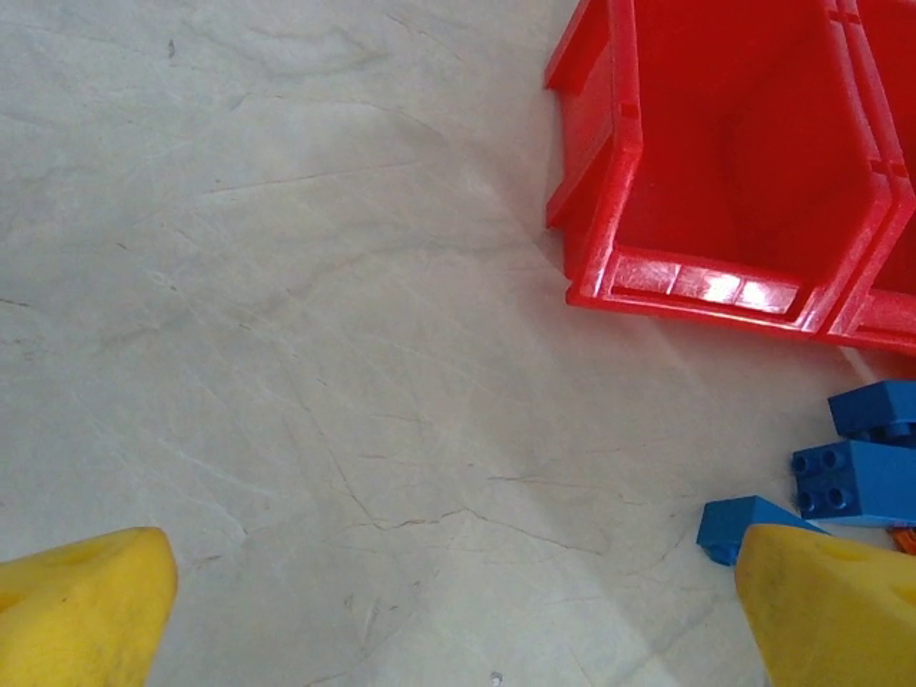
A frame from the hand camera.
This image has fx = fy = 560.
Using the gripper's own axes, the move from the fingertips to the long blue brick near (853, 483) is 16.8 cm right, 8.1 cm down and 11.5 cm forward.
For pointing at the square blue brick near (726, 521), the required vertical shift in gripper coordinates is down.
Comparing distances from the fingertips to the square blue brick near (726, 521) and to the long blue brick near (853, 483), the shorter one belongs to the square blue brick.
